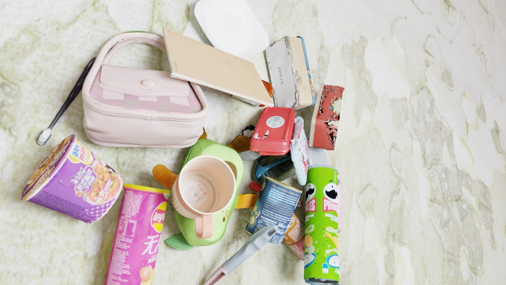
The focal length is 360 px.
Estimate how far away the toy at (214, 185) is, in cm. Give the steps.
Endpoints: (204, 130), (203, 246)
Real size ≈ 21.2 cm
Size in the image = √((204 − 203)² + (246 − 130)²) = 116 px
Distance from the camera = focal length × real size / size in the image = 360 × 21.2 / 116 = 65.8 cm
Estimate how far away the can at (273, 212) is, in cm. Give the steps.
Endpoints: (292, 187), (269, 242)
Real size ≈ 11.4 cm
Size in the image = √((292 − 269)² + (242 − 187)²) = 60 px
Distance from the camera = focal length × real size / size in the image = 360 × 11.4 / 60 = 68.4 cm
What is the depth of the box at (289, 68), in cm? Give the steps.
Endpoints: (283, 37), (296, 110)
Real size ≈ 17.5 cm
Size in the image = √((296 − 283)² + (110 − 37)²) = 74 px
Distance from the camera = focal length × real size / size in the image = 360 × 17.5 / 74 = 85.1 cm
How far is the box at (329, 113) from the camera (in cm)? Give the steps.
Endpoints: (331, 85), (320, 148)
Real size ≈ 15.2 cm
Size in the image = √((331 − 320)² + (148 − 85)²) = 64 px
Distance from the camera = focal length × real size / size in the image = 360 × 15.2 / 64 = 85.5 cm
